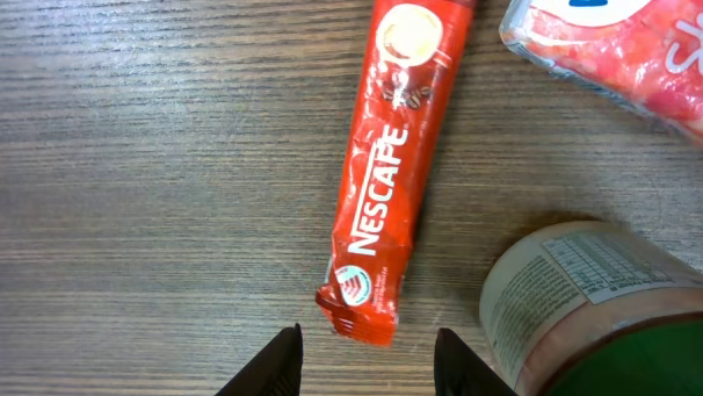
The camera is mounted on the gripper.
How far should the hand move laterally to line up with the packet at (419, 30) (centimetres)?
right: 1.5
For the gripper to line up with the packet at (419, 30), what vertical move in the gripper frame is needed (centimetres)?
up: 7.3
Give the along-axis distance from the fingertip plane to the packet at (419, 30). Give it in centimetres.
4.9
